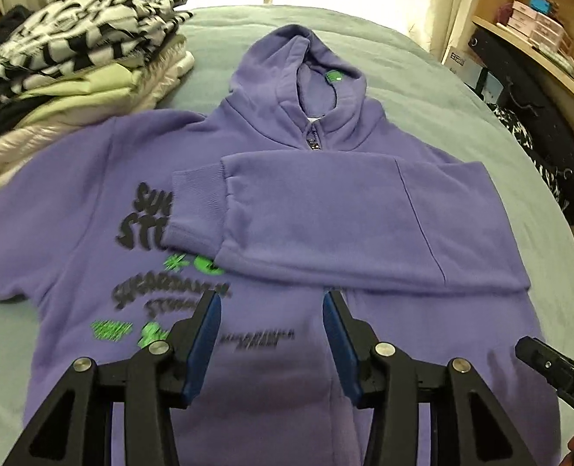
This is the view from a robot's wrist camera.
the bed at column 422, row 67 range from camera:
53.1 cm
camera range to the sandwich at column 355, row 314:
can't see any sandwich
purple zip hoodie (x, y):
column 270, row 206
